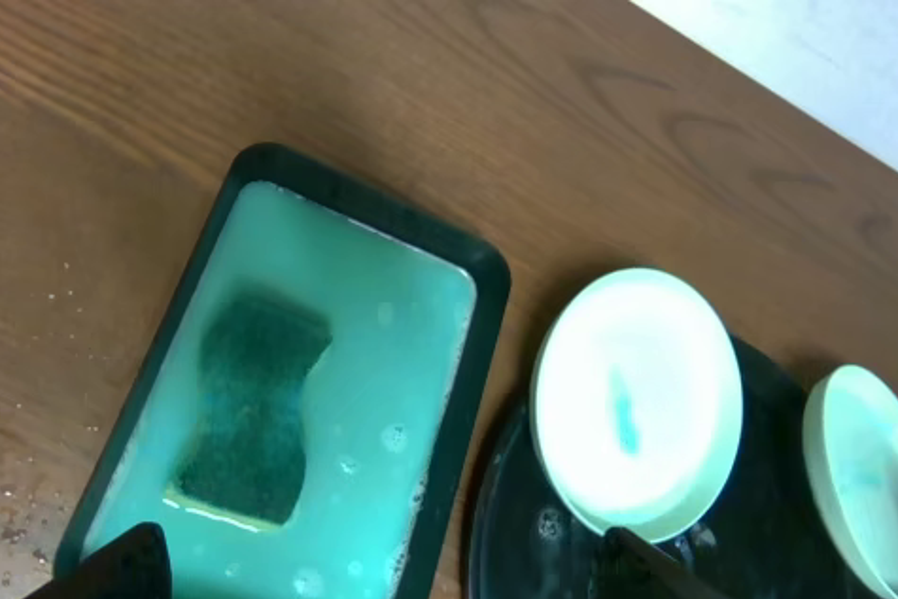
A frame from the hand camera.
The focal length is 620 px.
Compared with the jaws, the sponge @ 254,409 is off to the left.
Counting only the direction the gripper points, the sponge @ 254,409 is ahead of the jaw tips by 23.0 cm.
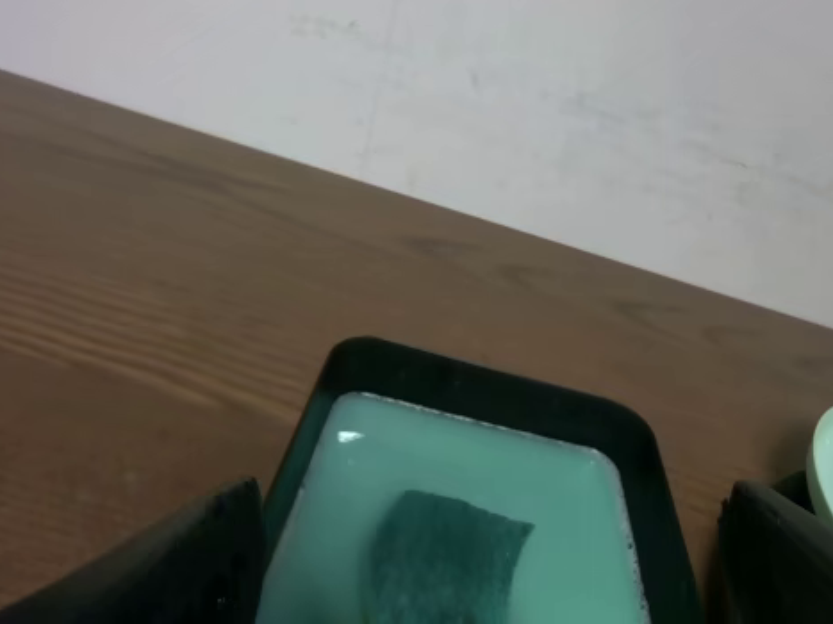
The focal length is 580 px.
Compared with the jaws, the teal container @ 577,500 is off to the right.
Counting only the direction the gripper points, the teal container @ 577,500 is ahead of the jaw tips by 16.4 cm.
